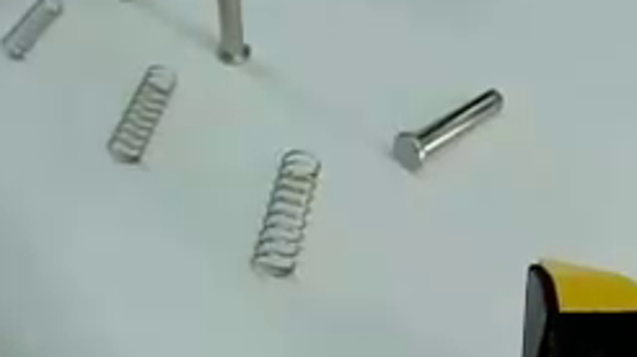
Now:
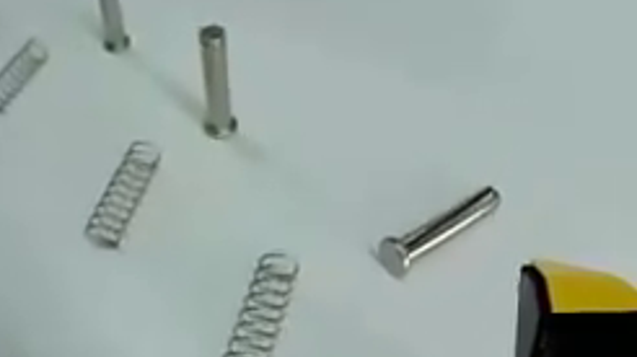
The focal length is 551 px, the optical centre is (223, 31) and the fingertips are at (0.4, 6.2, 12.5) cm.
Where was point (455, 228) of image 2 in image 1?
[465, 124]
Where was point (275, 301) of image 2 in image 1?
[300, 198]
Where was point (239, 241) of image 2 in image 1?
[258, 146]
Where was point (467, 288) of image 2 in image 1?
[478, 181]
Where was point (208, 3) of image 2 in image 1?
out of view
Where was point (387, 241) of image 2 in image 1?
[401, 137]
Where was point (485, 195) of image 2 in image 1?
[489, 96]
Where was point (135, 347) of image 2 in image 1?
[165, 249]
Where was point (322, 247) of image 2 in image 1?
[339, 147]
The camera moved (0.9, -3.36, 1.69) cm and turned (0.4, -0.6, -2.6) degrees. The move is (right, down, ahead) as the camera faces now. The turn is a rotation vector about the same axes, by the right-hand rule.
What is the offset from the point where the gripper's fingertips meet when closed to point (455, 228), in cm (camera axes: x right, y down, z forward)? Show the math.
In image 1: (465, 124)
Lens distortion: too large to triangulate
Depth ≈ 20.2 cm
Right of the camera ≈ 9.5 cm
Down from the camera ≈ 8.1 cm
Offset = (right, down, depth) - fingertips = (9.5, 8.1, 20.2) - (0.4, 6.2, 12.5) = (9.1, 1.9, 7.7) cm
Between the fingers? no
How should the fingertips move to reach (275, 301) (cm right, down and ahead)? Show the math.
In image 1: (300, 198)
Lens distortion: too large to triangulate
Depth ≈ 19.0 cm
Right of the camera ≈ 2.0 cm
Down from the camera ≈ 10.2 cm
Offset = (right, down, depth) - fingertips = (2.0, 10.2, 19.0) - (0.4, 6.2, 12.5) = (1.6, 4.0, 6.5) cm
Between the fingers? no
